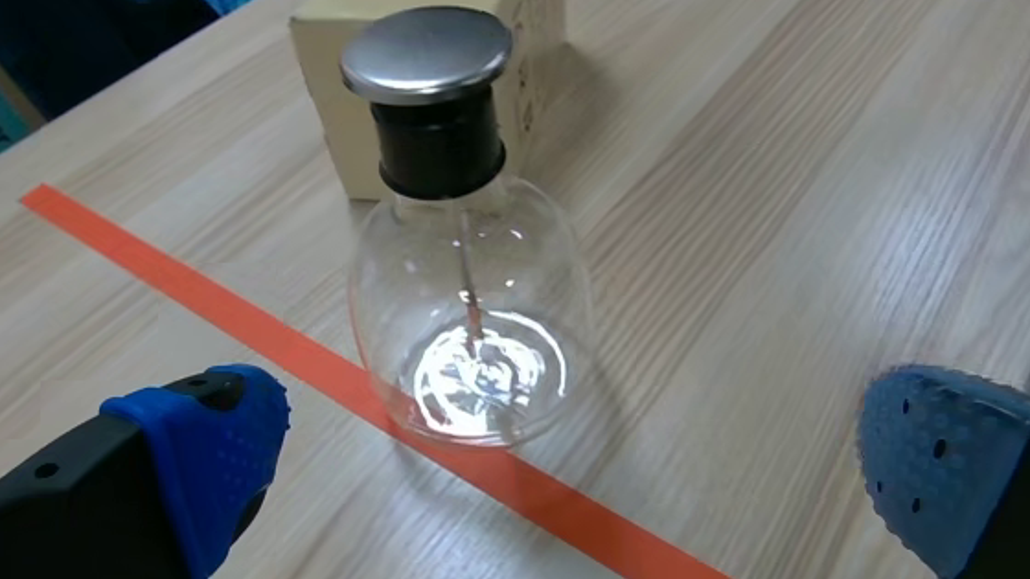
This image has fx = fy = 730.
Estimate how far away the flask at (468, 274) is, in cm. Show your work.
Actual size ≈ 15.4 cm
Edge pixels: (459, 8), (475, 443)
Size in pixels = √((475 − 459)² + (443 − 8)²) = 435 px
Depth = focal length × actual size ÷ size in pixels = 730 × 15.4 ÷ 435 = 25.8 cm
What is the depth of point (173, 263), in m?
0.384
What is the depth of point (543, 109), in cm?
42.8
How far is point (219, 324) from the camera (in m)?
0.352
